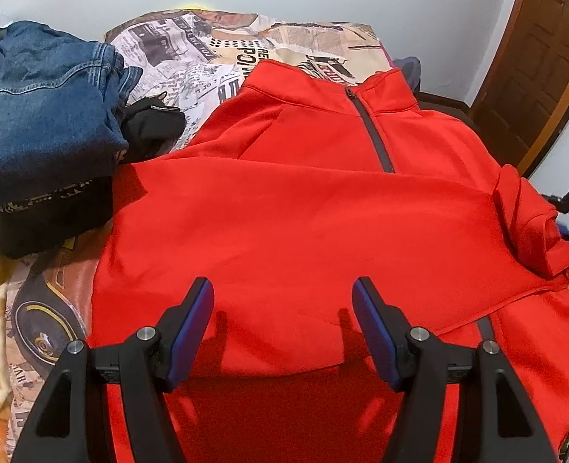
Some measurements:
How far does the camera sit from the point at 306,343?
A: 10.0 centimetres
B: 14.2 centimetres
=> B: 14.2 centimetres
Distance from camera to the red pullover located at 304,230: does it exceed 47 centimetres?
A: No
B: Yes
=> A: No
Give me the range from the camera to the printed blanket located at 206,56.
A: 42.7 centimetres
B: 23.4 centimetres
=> A: 42.7 centimetres
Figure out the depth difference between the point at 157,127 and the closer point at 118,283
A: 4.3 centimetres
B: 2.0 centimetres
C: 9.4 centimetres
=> C: 9.4 centimetres
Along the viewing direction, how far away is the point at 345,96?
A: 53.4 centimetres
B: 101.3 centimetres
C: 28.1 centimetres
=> C: 28.1 centimetres
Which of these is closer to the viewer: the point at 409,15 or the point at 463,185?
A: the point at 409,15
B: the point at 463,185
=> B: the point at 463,185
